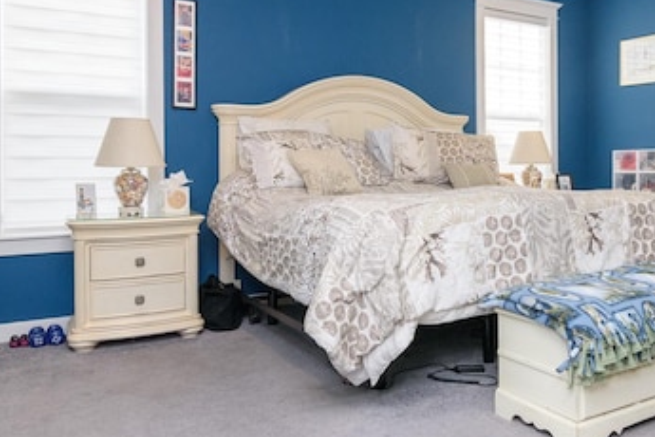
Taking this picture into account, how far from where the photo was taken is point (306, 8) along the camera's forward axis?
180 inches

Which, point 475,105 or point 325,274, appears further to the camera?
point 475,105

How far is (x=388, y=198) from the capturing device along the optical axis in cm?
282

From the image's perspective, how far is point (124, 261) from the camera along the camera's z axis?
3643mm

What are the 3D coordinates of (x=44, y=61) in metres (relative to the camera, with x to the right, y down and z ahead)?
(-1.65, -0.94, 3.94)

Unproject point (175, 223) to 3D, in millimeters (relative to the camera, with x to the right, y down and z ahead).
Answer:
(-838, 17, 3728)

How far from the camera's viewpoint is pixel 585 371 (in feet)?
6.55

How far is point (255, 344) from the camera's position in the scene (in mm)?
3619

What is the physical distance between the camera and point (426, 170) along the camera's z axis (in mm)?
4236

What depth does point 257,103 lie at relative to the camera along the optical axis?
4470 mm

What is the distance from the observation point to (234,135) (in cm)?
435

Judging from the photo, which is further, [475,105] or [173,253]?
[475,105]

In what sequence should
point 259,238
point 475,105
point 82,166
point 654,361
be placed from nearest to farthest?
point 654,361
point 259,238
point 82,166
point 475,105

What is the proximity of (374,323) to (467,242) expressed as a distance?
516 millimetres

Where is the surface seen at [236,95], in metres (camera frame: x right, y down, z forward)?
(-0.61, -0.85, 4.41)

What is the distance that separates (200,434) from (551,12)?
485cm

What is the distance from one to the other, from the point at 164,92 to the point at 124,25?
468mm

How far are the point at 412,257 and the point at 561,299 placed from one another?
61cm

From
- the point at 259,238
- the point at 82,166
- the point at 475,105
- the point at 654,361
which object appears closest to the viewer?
the point at 654,361

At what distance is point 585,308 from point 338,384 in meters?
1.22

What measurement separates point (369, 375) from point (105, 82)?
263cm

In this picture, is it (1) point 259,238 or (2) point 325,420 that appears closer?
(2) point 325,420

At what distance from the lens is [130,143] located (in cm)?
364
